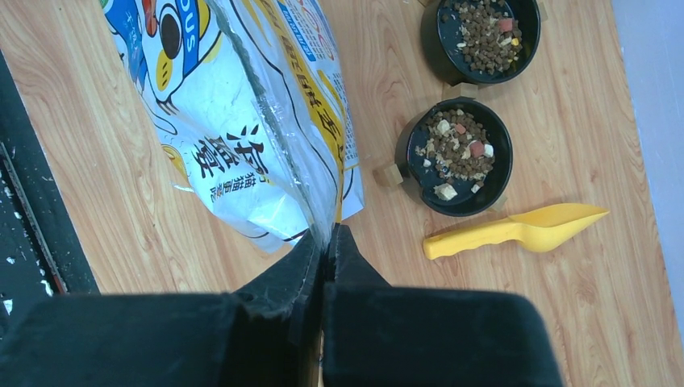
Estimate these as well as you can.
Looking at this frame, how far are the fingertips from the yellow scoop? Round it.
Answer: 34 centimetres in a straight line.
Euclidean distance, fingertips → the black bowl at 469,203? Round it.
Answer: That's about 29 centimetres.
